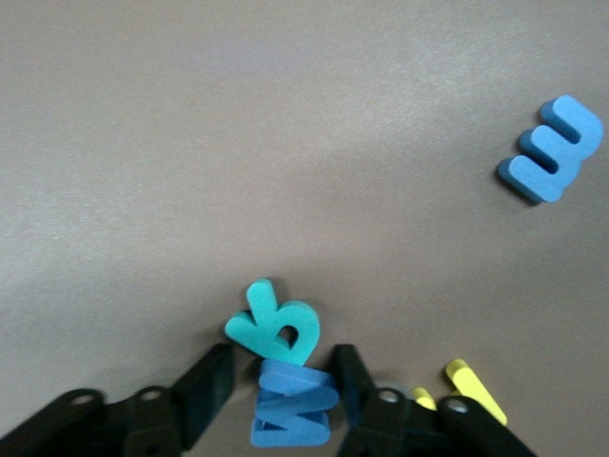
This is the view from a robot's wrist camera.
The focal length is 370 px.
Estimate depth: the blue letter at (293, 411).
The depth at the blue letter at (293, 411) is 0.141m.

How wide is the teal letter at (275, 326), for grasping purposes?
The physical width of the teal letter at (275, 326) comes out to 0.029m.

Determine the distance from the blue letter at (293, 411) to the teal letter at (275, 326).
The distance from the blue letter at (293, 411) to the teal letter at (275, 326) is 0.034m.

